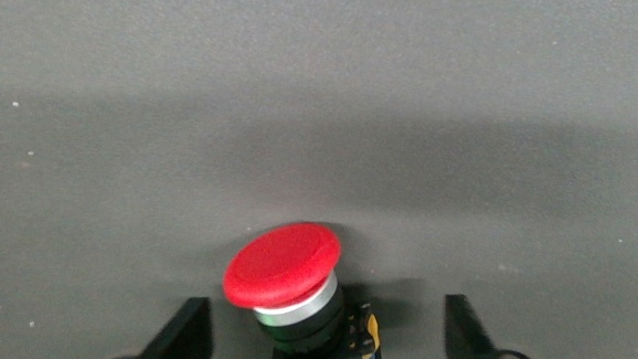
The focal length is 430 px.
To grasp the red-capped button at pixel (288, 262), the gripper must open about 4 cm.
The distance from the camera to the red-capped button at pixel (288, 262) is 14 cm.
